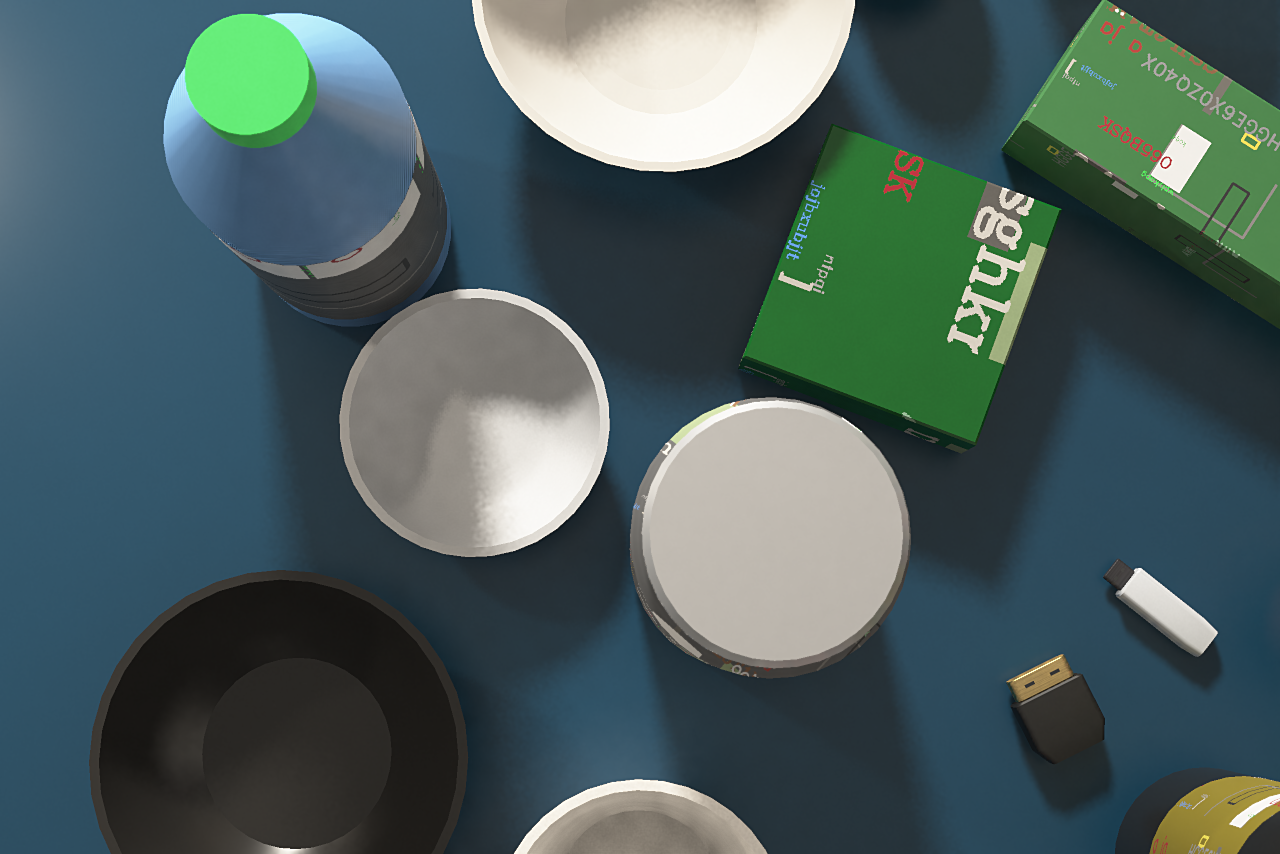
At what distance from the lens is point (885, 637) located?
2.076ft

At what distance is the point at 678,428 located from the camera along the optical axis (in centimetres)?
64.0

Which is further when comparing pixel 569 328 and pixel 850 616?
pixel 569 328

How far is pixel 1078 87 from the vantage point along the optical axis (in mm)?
613

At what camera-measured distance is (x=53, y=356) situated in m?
0.641

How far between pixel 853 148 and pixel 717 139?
45mm

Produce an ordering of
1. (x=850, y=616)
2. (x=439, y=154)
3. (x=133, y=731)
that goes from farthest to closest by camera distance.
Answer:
(x=439, y=154), (x=133, y=731), (x=850, y=616)

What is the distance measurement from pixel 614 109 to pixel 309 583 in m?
0.187

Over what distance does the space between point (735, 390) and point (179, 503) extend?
18.7 centimetres

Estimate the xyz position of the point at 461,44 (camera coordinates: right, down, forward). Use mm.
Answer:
(-60, -129, 653)

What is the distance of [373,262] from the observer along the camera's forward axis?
56.0cm

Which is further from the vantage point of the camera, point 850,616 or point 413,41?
point 413,41

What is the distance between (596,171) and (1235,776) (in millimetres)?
282

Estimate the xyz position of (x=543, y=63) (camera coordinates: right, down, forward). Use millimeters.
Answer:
(-32, -120, 638)

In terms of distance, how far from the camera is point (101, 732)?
0.591 m

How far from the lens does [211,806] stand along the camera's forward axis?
2.036 ft

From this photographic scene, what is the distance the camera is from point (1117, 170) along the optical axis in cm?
61.1
